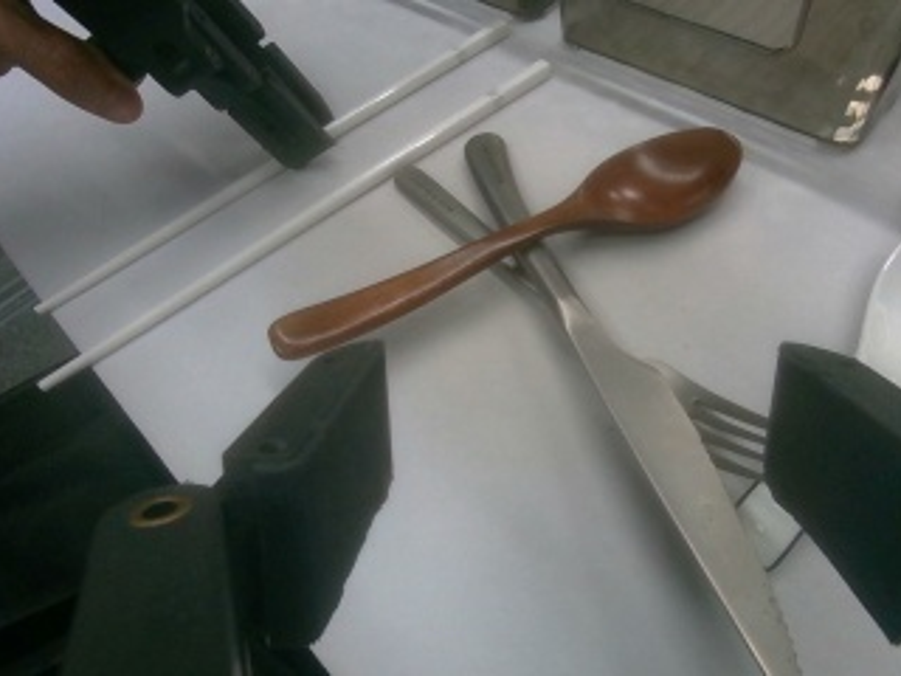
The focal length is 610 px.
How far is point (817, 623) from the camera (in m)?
0.156
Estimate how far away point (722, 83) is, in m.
0.256
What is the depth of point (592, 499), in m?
0.179
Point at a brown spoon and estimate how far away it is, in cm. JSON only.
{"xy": [649, 190], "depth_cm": 22.1}
